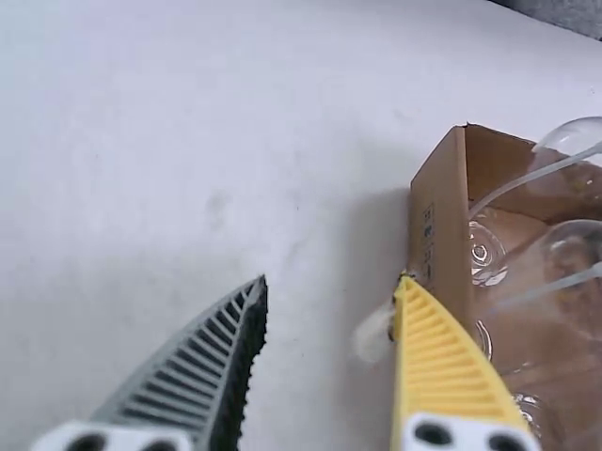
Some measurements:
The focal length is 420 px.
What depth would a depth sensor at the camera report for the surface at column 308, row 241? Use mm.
218
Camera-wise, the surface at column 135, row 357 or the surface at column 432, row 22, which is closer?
surface at column 135, row 357
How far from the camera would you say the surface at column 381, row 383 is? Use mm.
190
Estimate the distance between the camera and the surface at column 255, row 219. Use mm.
220
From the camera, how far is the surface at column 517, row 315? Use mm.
220
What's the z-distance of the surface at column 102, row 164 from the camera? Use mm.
222
